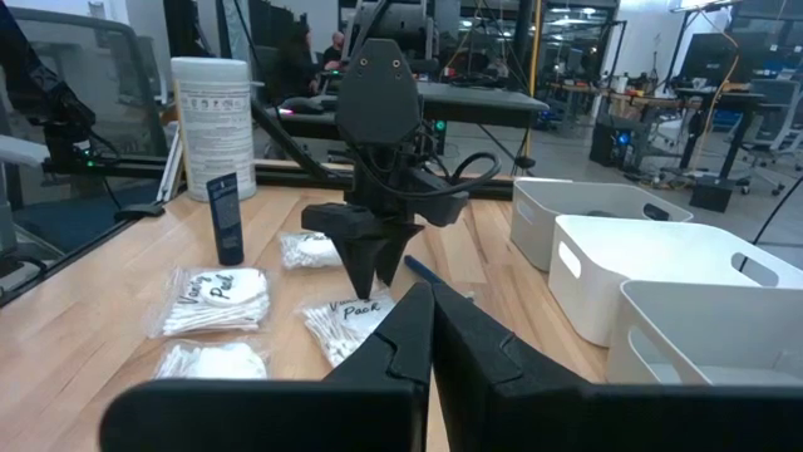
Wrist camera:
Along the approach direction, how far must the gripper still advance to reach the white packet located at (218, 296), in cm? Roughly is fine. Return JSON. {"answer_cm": 22}
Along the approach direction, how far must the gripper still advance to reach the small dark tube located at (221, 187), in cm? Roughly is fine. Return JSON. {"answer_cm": 32}
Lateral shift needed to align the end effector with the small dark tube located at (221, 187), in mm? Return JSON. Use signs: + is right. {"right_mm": -201}
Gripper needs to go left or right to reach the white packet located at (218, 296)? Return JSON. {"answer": "left"}
